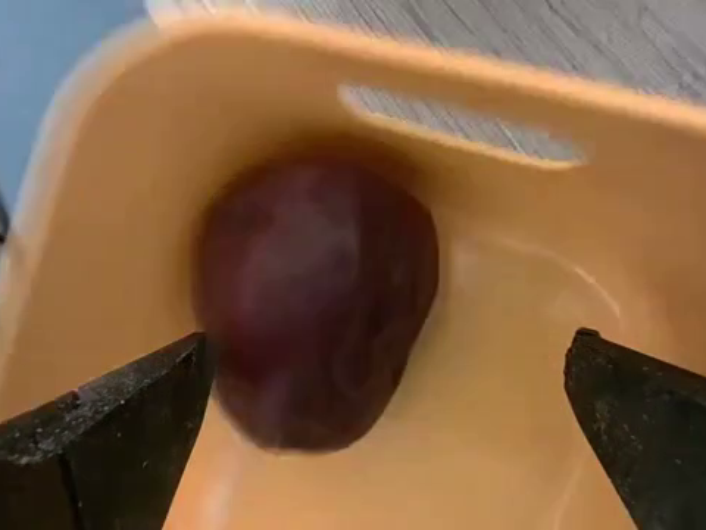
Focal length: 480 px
> How far are the fingers' ends from the dark red fruit? Round it. Write numbers in words.
two centimetres
